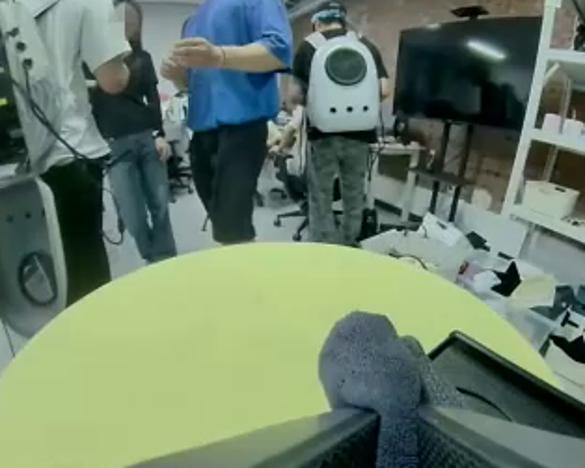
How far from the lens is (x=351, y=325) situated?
0.106 m

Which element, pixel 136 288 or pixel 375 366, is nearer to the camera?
pixel 375 366

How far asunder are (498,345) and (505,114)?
1.845m

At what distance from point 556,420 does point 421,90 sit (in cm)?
238.7

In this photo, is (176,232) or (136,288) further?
(176,232)

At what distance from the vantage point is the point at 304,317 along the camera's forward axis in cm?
34.0

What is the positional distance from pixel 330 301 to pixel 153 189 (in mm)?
1636

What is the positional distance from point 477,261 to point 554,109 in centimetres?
130.5

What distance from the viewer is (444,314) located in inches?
12.15

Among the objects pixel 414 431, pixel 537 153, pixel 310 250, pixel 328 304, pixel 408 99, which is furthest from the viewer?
pixel 408 99

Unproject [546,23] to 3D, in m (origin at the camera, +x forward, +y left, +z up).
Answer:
(0.900, -1.170, 1.176)

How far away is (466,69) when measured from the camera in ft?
5.183

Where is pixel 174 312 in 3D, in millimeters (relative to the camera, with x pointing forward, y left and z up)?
(369, 156, -96)

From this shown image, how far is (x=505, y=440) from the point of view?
0.050 m

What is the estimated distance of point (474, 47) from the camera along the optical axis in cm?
149.1

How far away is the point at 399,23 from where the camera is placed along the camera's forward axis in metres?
2.571

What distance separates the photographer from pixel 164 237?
184.5cm

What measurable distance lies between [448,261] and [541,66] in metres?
1.175

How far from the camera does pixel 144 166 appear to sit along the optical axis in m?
1.632

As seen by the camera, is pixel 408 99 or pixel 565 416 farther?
pixel 408 99

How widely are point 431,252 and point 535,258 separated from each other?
118.9 cm

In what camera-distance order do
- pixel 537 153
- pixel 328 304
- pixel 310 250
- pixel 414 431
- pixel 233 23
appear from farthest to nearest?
pixel 537 153 > pixel 233 23 > pixel 310 250 > pixel 328 304 > pixel 414 431

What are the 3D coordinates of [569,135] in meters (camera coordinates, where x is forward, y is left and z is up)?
(0.951, -1.330, 0.572)
